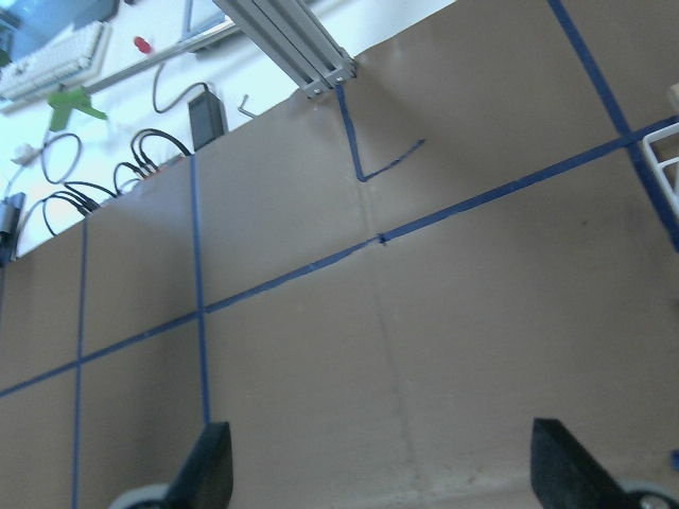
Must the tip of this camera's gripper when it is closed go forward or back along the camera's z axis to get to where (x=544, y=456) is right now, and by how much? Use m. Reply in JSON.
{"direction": "back", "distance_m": 0.026}

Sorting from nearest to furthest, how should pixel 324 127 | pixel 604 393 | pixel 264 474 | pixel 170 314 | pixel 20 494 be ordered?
pixel 604 393, pixel 264 474, pixel 324 127, pixel 170 314, pixel 20 494

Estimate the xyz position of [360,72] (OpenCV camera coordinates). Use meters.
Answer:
(0.022, -0.214, 0.580)

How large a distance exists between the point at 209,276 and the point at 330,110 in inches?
9.93

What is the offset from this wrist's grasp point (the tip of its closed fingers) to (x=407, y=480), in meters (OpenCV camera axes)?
(0.045, 0.138, 0.265)

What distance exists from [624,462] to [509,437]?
0.080 meters

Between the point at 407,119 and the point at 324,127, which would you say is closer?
the point at 407,119

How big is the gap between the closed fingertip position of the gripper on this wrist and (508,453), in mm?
279

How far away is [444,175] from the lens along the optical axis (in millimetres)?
490

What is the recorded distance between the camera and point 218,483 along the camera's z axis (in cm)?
13.0

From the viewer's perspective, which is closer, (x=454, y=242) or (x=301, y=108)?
(x=454, y=242)

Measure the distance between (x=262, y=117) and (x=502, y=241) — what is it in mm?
364

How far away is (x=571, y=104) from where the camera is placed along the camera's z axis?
17.50 inches

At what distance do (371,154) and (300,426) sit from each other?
0.296 m

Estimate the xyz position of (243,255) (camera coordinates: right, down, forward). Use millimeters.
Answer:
(-119, 1, 599)

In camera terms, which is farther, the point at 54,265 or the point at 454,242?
the point at 54,265

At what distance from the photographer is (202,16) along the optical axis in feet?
2.893

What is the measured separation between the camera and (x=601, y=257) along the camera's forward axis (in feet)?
1.303

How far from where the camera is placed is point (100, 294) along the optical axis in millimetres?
726

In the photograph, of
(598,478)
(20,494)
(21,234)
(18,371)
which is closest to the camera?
(598,478)

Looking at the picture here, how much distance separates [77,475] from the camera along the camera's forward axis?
2.110 ft

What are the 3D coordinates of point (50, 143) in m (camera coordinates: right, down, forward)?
(-0.651, -0.248, 1.099)

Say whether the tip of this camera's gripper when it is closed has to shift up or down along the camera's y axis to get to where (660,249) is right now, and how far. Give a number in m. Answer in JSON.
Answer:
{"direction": "up", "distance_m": 0.061}

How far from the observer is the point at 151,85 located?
95.3cm

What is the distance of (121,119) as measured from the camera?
976 mm

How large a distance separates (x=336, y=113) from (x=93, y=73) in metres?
0.739

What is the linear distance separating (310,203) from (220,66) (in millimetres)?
430
